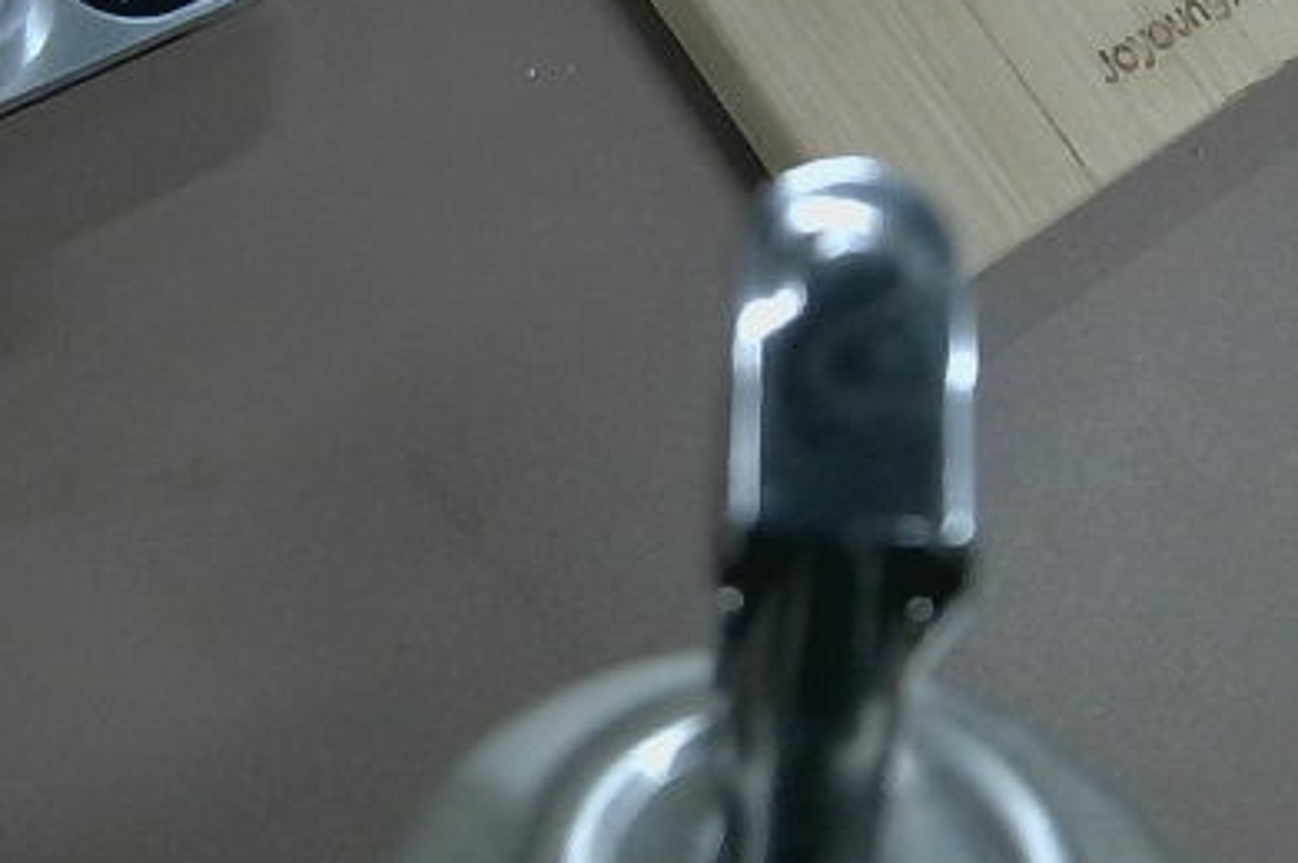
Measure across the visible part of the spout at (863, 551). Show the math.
Physical size ≈ 1.9 cm
Opposite edges: (721, 545), (967, 557)
Size in pixels = √((967 - 721)² + (557 - 545)²) = 246 px
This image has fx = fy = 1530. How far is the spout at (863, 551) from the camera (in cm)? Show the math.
Depth = focal length · physical size / size in pixels = 1530 · 1.9 / 246 = 11.8 cm
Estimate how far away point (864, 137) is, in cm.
35.7
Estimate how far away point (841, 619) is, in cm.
12.5
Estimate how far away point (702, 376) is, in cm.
34.6
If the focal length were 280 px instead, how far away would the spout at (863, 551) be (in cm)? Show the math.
Depth = focal length · physical size / size in pixels = 280 · 1.9 / 246 = 2.2 cm
